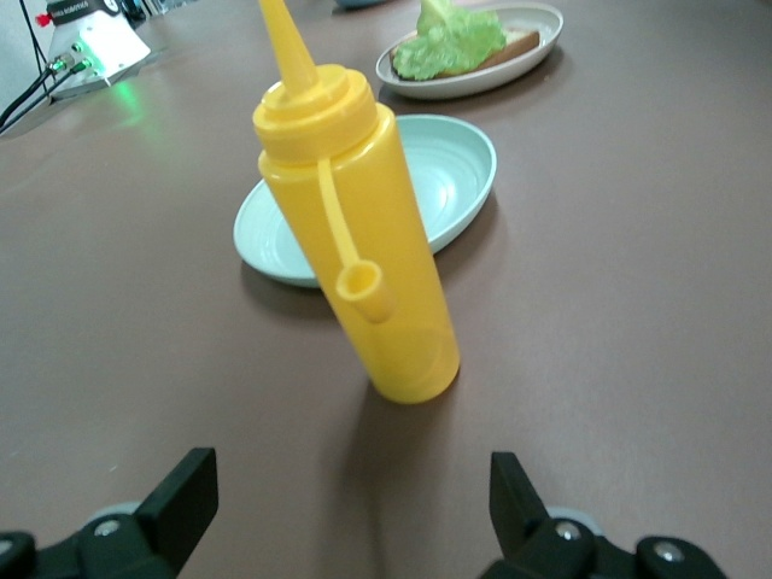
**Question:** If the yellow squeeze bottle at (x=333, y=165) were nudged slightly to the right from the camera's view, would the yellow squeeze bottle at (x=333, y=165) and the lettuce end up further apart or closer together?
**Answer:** closer together

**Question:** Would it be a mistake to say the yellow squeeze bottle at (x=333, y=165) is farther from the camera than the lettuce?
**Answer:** yes

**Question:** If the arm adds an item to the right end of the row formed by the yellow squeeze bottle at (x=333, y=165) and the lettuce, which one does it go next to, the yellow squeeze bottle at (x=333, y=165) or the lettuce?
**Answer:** the lettuce

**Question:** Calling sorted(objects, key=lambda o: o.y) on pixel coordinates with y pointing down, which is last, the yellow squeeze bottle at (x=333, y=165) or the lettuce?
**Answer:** the yellow squeeze bottle

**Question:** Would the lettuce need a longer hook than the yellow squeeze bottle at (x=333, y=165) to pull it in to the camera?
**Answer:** yes

